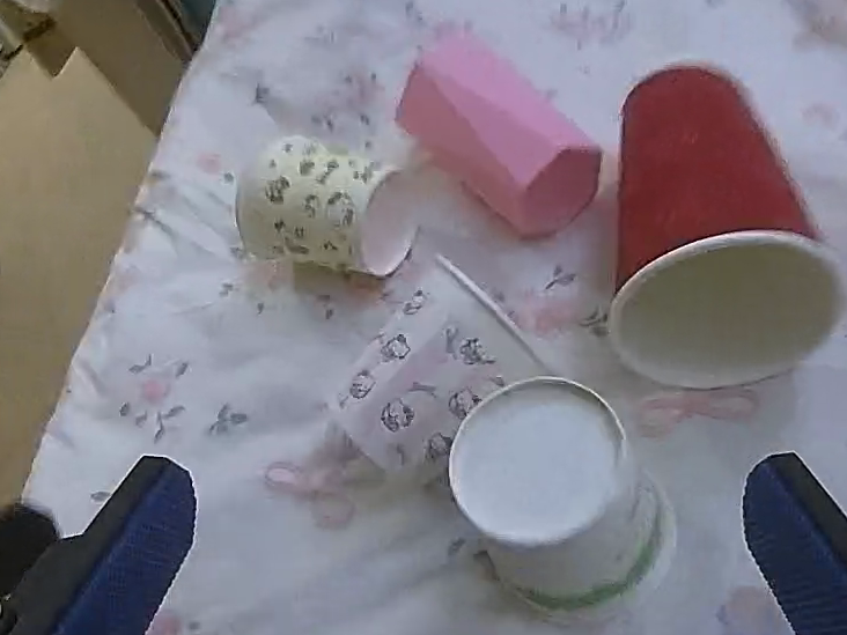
<question>Looking from the camera, where would a wedge on the cartoon-print cup at pixel (312, 202) stop it from drifting sideways into the red cup at pixel (730, 286), left or right?</question>
<answer>Right.</answer>
<question>Which side of the red cup at pixel (730, 286) is the midpoint between the red cup at pixel (730, 286) and the cartoon-print cup at pixel (312, 202), right or left?</question>
<answer>Left.</answer>
